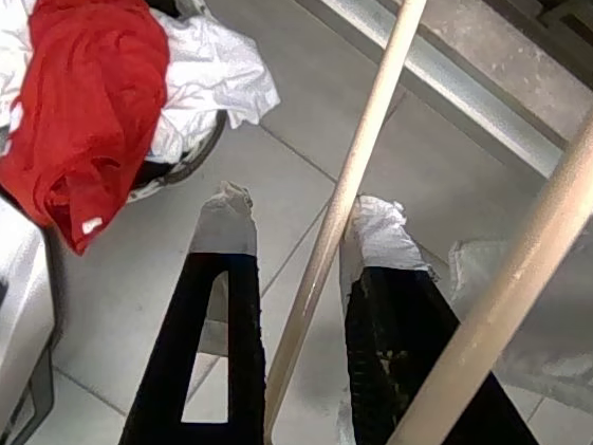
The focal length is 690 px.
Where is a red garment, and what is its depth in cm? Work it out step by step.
Pixel: (93, 90)
Edges: (20, 95), (155, 124)
Span in pixels = sqrt((155 - 20)**2 + (124 - 95)**2) = 138 px
Physical span ~ 19.5 cm
Depth = focal length * physical span / span in pixels = 690 * 19.5 / 138 = 97.5 cm
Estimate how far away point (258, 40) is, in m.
1.38
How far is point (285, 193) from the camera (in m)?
1.42
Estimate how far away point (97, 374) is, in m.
1.37
